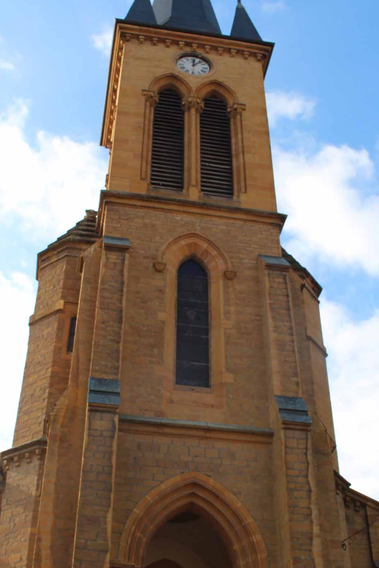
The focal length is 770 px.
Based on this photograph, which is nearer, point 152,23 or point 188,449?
point 188,449

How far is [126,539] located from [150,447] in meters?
1.87

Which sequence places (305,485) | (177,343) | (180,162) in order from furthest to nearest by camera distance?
1. (180,162)
2. (177,343)
3. (305,485)

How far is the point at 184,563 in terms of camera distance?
1596 centimetres

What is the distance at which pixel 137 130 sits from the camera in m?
20.2

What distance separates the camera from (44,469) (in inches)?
561

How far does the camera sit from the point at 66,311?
66.0 ft

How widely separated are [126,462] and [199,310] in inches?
167

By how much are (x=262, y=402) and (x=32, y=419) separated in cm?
572

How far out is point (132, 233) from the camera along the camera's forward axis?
1776cm

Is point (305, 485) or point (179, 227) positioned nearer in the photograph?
point (305, 485)

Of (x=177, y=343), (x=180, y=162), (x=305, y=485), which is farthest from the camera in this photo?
(x=180, y=162)

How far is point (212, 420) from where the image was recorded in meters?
15.3

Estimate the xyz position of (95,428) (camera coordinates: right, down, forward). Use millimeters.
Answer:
(-1672, 2573, 13642)

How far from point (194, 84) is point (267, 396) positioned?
9.97 m

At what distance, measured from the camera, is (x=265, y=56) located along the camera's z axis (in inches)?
919

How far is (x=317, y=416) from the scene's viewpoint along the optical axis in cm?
1762

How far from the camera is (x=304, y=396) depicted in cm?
1837

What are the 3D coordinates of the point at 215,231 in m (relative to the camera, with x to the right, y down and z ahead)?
(0.60, -1.23, 18.32)

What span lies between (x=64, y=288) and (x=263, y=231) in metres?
5.68

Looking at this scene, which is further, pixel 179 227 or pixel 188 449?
pixel 179 227

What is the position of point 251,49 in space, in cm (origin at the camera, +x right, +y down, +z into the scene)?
(181, -688, 2316)

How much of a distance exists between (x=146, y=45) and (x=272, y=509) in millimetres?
14034
